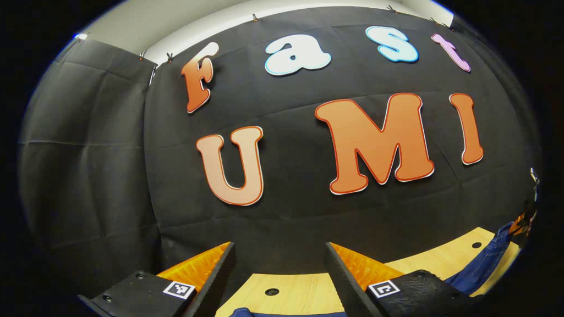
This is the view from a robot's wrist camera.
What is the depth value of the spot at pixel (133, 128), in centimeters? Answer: 62.6
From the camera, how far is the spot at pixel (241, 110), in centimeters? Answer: 61.6
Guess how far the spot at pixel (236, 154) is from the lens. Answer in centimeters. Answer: 62.4
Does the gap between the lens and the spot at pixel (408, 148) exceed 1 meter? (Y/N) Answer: N
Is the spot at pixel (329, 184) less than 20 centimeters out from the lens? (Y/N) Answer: N
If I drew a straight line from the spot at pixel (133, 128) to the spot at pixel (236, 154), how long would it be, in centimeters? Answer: 58.7
